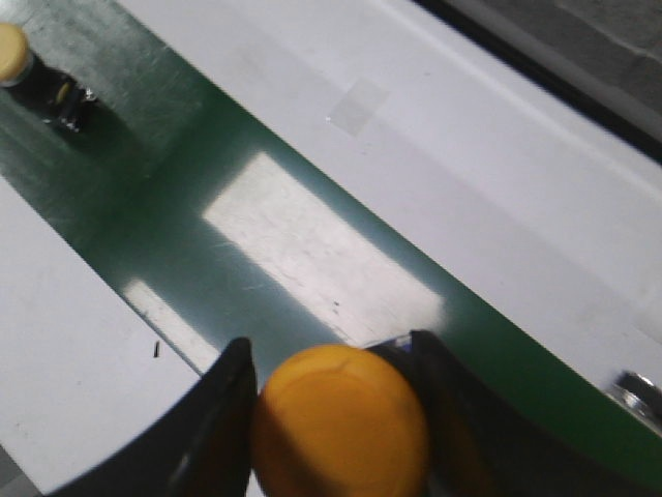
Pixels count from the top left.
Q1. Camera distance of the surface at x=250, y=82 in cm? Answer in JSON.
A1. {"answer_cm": 42.9}

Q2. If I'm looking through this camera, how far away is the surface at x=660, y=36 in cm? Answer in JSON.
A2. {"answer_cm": 29.4}

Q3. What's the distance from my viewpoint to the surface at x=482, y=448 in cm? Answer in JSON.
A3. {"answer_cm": 7.1}

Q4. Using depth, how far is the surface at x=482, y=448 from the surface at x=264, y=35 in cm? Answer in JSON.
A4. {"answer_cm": 42.5}

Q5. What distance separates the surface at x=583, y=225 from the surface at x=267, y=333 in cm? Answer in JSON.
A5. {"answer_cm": 24.0}

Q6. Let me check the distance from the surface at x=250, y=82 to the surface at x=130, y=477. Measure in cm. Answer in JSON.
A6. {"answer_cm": 39.9}

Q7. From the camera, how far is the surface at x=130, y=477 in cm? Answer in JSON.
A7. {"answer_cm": 6.6}

